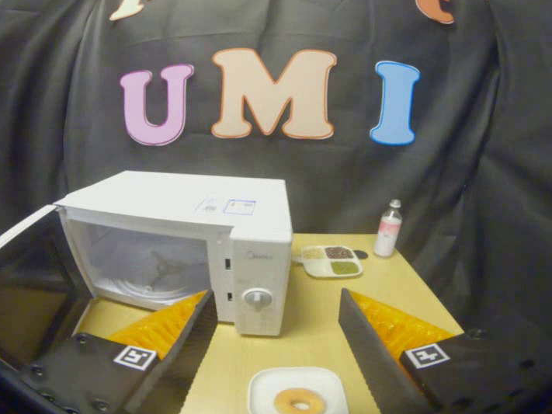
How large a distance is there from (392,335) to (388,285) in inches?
23.20

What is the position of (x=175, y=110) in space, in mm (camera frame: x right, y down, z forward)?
(-329, -347, 700)

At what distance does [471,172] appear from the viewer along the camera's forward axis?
2.299 ft

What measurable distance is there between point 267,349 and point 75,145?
39.02 inches

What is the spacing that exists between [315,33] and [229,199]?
655 millimetres

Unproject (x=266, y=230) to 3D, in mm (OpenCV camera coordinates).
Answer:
(-13, 37, 345)

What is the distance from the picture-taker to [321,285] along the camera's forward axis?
0.601 m

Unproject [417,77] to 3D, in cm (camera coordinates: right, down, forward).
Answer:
(47.5, -48.1, 62.2)

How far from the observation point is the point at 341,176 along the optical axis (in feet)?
2.603

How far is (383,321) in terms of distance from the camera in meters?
0.106

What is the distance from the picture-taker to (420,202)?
838mm

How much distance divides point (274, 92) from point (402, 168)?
1.689 feet

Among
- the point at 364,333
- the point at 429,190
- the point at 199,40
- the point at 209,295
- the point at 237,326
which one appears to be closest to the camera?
the point at 364,333

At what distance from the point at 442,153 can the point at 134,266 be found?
3.318 ft

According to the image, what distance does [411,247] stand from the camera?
36.17 inches

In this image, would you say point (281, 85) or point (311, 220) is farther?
point (311, 220)

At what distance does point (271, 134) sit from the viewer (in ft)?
2.420

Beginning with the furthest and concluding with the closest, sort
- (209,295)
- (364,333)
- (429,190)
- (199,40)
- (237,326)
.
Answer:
(429,190)
(199,40)
(237,326)
(209,295)
(364,333)

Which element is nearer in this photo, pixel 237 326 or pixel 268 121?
pixel 237 326

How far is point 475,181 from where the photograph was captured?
0.702 metres

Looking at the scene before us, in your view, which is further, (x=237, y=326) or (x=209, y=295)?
(x=237, y=326)

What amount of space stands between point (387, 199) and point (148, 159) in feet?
2.771

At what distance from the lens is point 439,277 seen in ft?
2.991
